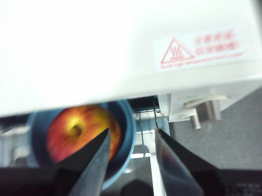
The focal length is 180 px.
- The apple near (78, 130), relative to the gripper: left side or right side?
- left
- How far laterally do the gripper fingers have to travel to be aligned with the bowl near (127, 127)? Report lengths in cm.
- left: 0.7 centimeters
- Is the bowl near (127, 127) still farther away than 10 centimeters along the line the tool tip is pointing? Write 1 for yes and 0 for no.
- 0
